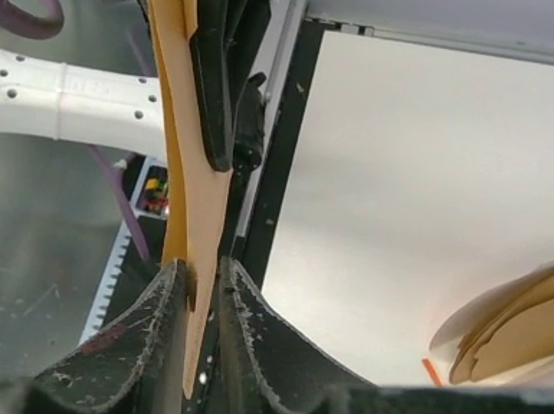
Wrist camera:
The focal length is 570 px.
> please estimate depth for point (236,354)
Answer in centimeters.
9.4 centimeters
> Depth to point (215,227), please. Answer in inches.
7.6 inches
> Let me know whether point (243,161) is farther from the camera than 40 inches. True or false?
false
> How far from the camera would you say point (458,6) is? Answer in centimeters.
72.2 centimeters
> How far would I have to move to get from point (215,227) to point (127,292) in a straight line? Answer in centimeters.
38.9 centimeters
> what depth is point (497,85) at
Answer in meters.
0.671 meters
